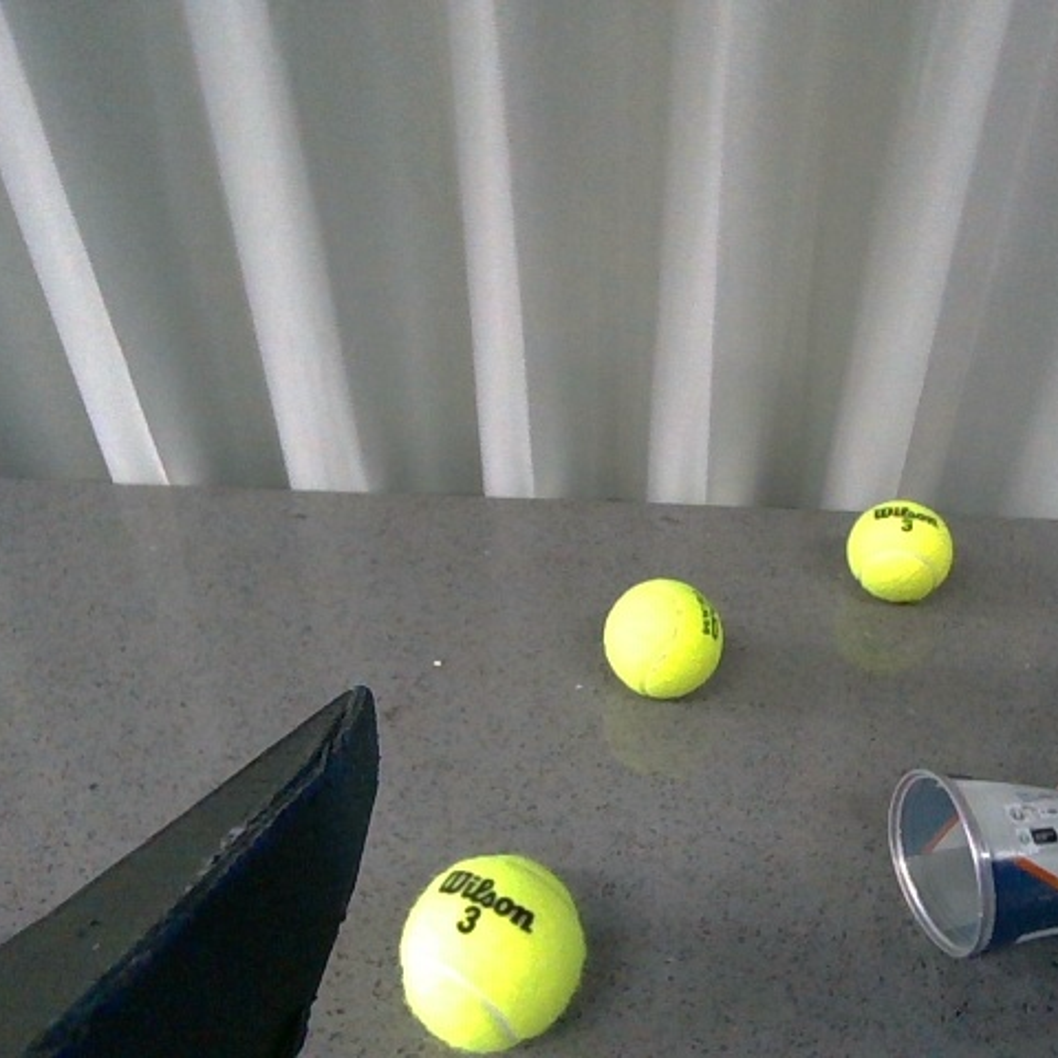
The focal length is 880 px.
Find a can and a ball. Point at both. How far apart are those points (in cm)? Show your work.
Can: at (1003, 862), depth ≈ 32.5 cm
Ball: at (492, 951), depth ≈ 30.6 cm
Gap in the image plane ≈ 18.8 cm
Depth gap = 32.5 - 30.6 = 1.9 cm
Distance = √(gap in the image plane² + depth gap²) = √(18.8² + 1.9²) = 18.9 cm
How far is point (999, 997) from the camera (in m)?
0.36
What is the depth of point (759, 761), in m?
0.47
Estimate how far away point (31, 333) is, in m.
0.65
